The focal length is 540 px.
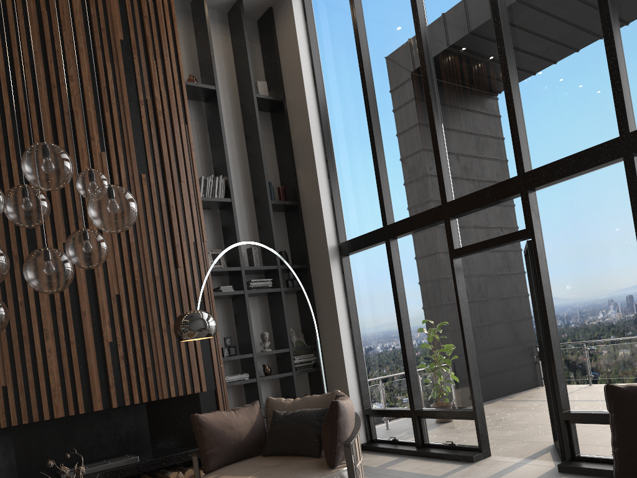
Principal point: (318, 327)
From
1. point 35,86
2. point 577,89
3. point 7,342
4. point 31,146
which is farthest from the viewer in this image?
point 35,86

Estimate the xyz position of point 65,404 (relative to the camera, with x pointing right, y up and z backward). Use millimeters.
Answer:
(-2317, -707, -4990)

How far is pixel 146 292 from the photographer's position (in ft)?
18.1

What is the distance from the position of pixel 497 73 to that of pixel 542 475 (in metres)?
3.51

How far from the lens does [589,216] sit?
433 cm

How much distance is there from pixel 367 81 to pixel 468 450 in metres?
4.13

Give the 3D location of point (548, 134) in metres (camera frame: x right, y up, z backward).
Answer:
(1.92, 1.61, -4.54)

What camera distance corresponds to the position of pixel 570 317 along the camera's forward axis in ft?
14.9

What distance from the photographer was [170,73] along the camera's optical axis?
19.5 ft

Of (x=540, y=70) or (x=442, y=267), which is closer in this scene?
(x=540, y=70)

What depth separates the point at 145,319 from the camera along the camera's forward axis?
5.50 metres

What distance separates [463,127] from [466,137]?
0.33ft

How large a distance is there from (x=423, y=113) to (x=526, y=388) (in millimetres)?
5842

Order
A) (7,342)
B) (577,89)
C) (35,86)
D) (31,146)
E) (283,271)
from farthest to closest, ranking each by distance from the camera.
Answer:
1. (283,271)
2. (35,86)
3. (7,342)
4. (577,89)
5. (31,146)

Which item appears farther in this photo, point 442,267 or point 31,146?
point 442,267

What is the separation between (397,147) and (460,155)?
0.88m

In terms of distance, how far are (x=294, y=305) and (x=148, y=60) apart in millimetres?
3262

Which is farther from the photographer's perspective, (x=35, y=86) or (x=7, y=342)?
(x=35, y=86)

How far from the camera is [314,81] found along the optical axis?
22.3 feet

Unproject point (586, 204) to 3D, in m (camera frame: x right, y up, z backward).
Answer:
(2.14, 0.98, -4.34)

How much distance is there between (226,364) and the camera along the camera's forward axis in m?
6.50

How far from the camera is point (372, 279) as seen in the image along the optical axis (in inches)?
254

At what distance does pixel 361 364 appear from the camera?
22.0 ft
